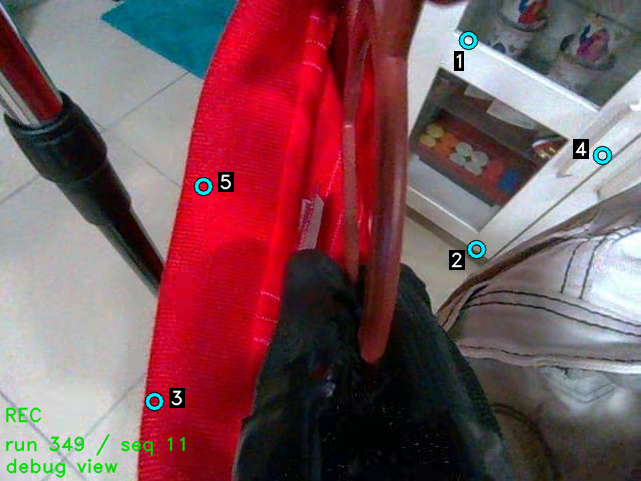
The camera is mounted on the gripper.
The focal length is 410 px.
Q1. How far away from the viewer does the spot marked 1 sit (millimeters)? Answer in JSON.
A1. {"estimate_mm": 616}

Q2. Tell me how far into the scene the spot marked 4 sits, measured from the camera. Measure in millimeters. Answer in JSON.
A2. {"estimate_mm": 617}

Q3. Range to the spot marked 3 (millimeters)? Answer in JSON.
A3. {"estimate_mm": 95}

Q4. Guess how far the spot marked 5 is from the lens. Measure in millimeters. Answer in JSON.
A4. {"estimate_mm": 112}

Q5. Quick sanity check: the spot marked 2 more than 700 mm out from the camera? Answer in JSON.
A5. {"estimate": true}

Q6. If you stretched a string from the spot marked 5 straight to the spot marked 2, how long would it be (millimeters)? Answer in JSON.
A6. {"estimate_mm": 921}

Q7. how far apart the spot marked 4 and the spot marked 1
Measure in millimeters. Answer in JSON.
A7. {"estimate_mm": 272}

